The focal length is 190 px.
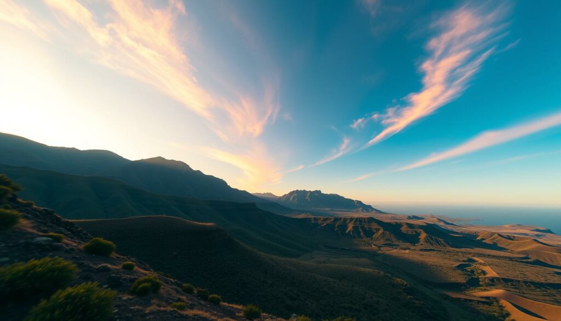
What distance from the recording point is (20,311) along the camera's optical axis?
7.73m

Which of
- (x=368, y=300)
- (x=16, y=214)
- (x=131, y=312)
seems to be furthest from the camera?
(x=368, y=300)

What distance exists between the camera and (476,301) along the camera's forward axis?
181 feet

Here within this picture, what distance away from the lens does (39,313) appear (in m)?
7.00

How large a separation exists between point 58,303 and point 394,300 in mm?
53806

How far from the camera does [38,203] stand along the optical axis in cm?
7488

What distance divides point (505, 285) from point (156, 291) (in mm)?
114722

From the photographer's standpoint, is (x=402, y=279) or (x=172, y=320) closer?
(x=172, y=320)

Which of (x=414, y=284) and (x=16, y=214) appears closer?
(x=16, y=214)

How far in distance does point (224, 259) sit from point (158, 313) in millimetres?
27492

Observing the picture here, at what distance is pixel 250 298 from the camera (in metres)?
28.1

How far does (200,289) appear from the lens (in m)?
18.3

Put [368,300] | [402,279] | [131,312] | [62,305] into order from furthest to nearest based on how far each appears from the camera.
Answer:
1. [402,279]
2. [368,300]
3. [131,312]
4. [62,305]

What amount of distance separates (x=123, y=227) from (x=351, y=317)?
4601 centimetres

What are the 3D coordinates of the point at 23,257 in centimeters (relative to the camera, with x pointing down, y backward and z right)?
(534, -1070, -1414)

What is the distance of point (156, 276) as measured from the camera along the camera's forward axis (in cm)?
1642

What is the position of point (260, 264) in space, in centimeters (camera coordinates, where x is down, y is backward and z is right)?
(2116, -3950, -407)

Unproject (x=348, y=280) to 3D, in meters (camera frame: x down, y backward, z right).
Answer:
(29.62, -47.97, 16.71)

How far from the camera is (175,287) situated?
57.2 feet

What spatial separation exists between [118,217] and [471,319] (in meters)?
115

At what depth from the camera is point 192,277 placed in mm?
30047

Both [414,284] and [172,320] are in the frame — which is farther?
[414,284]

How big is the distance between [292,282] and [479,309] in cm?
5443
